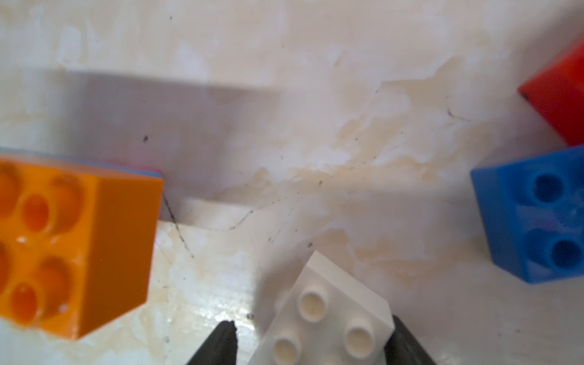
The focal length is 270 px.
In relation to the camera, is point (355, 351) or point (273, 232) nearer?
point (355, 351)

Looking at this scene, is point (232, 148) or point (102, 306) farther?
point (232, 148)

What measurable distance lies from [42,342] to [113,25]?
0.475 ft

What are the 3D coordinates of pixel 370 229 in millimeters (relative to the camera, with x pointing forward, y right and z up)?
(100, 30, -17)

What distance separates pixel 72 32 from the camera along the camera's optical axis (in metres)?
0.14

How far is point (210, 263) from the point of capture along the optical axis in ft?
0.38

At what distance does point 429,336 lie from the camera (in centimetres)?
9.3

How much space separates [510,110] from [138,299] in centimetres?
13.0

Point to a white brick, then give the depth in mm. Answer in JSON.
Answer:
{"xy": [321, 350], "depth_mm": 81}

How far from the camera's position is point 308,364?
81 mm

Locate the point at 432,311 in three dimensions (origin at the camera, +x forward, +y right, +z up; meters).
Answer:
(0.093, 0.051, -0.044)

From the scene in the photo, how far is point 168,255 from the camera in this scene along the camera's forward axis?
0.12 meters

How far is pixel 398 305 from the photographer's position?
9.6 centimetres

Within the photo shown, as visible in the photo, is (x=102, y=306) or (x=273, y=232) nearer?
(x=102, y=306)

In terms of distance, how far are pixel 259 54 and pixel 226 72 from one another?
0.02 meters

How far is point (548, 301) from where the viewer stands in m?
0.08

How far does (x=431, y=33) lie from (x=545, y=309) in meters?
0.10

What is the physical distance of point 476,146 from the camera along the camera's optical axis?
0.303 feet
